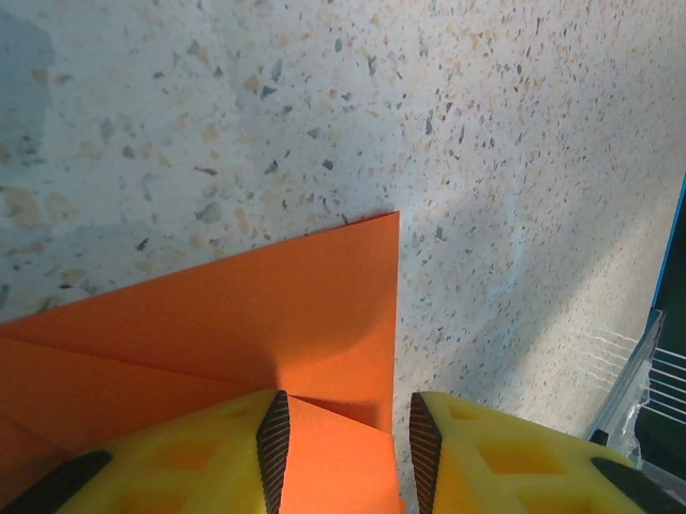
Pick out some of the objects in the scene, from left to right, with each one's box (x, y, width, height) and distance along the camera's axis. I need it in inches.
1. orange paper: [0, 213, 399, 220], 3.7 in
2. orange paper: [0, 337, 252, 116], 2.5 in
3. orange paper: [280, 397, 121, 117], 4.5 in
4. white wire rack: [643, 348, 43, 77], 22.7 in

